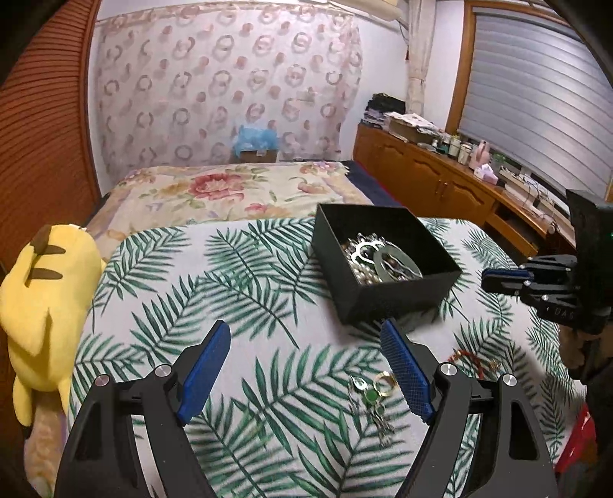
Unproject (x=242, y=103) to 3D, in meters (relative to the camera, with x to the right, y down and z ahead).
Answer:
(-0.529, -1.301, 1.585)

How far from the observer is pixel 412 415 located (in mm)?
148

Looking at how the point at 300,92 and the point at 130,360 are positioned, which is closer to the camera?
the point at 130,360

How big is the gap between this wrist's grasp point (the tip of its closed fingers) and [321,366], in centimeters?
7.2

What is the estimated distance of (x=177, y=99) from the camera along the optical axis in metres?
1.333

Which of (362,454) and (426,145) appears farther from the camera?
(426,145)

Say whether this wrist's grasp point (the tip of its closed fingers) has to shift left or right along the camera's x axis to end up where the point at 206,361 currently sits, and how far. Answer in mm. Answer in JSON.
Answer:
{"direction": "left", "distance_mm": 39}

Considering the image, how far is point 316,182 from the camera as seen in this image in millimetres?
1199

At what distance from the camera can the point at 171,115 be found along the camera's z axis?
55.02 inches

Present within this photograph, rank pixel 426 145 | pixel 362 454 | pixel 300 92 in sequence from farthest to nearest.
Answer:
pixel 300 92, pixel 426 145, pixel 362 454

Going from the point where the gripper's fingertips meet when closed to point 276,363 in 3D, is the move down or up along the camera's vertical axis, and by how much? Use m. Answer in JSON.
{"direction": "down", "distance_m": 0.048}

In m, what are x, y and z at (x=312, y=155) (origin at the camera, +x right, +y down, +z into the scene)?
(0.054, -0.989, 2.058)

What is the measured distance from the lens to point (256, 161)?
5.667 ft

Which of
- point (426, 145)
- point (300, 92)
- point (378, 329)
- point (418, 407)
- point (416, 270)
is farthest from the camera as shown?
point (300, 92)

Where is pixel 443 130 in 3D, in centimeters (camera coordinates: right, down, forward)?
(118.1, -112.1, 155.2)

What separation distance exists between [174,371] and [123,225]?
2.862ft

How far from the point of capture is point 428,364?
7.5 cm

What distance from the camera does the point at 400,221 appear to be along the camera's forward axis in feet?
0.971

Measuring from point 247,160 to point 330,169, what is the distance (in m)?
0.744

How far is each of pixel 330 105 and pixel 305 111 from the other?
24.1 centimetres

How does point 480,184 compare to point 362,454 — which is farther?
point 480,184

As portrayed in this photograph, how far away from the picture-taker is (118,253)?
0.239 metres

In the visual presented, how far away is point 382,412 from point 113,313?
0.266 metres

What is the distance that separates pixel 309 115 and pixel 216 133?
32.40 inches

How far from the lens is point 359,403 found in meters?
0.156

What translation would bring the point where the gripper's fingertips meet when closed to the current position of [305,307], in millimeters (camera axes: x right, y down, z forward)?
(-1, 10, 93)

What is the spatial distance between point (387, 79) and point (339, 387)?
2561mm
